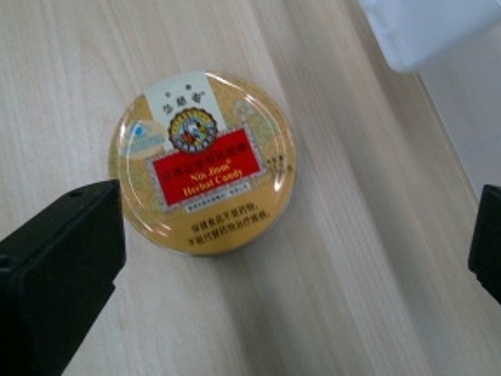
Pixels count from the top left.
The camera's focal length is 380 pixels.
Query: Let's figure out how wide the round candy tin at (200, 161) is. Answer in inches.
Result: I'd say 2.7 in.
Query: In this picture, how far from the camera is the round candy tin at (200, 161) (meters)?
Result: Close to 0.141 m.
